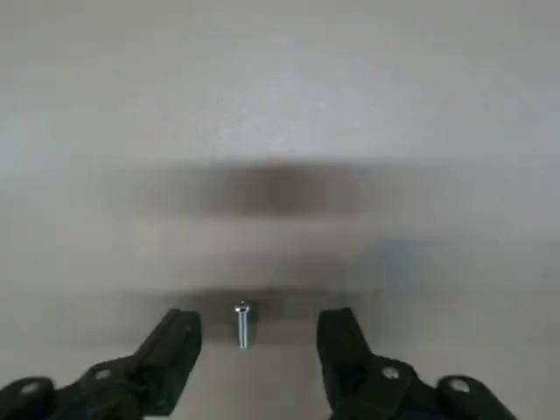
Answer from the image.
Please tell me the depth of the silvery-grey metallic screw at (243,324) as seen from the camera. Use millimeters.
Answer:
Roughly 193 millimeters.
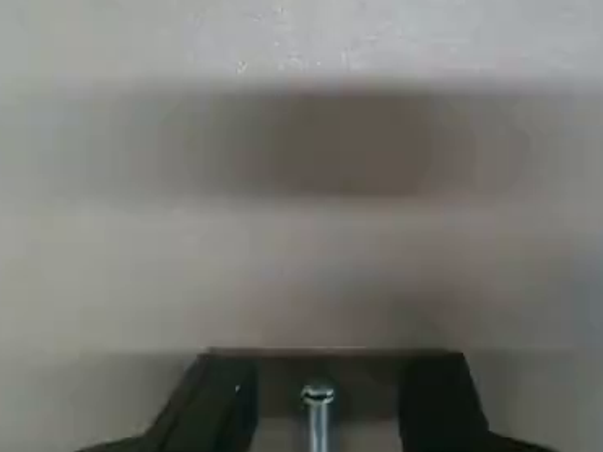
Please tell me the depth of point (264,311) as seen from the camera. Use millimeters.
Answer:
Roughly 166 millimeters.
